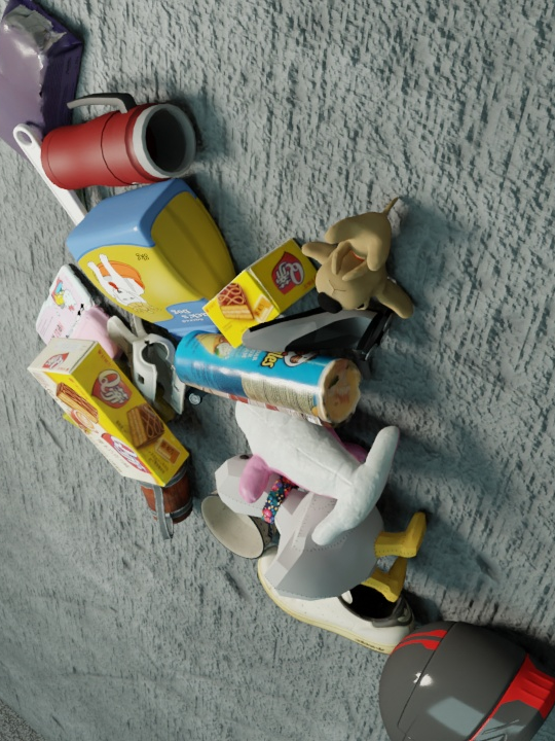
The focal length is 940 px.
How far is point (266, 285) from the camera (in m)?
1.014
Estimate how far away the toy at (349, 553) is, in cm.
115.8
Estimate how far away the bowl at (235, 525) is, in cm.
135.2
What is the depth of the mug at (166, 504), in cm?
142.1
